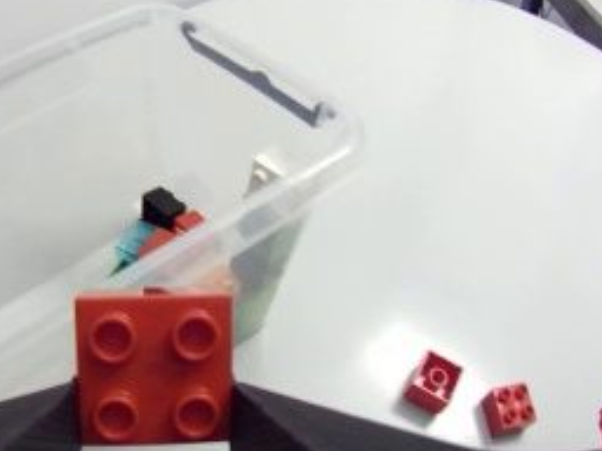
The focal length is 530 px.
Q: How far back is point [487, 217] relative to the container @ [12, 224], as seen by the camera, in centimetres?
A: The gap is 16.7cm.
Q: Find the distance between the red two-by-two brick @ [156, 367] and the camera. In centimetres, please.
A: Approximately 9.9cm.
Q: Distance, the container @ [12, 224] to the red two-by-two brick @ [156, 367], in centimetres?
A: It's about 27.9cm.
